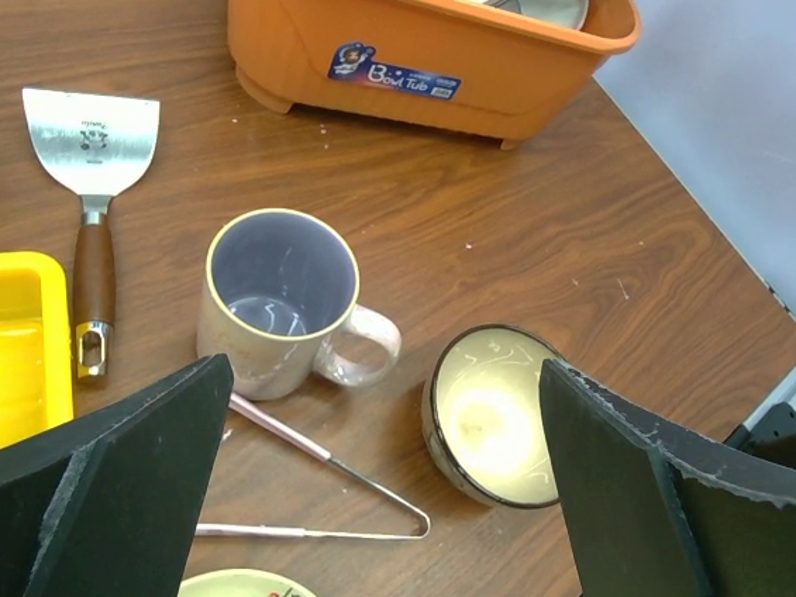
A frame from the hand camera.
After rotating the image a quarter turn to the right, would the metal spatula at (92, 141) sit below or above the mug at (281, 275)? above
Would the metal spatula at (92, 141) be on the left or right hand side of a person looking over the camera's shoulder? left
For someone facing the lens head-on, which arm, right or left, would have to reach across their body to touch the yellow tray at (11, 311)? left
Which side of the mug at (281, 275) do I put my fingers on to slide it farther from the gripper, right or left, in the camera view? right
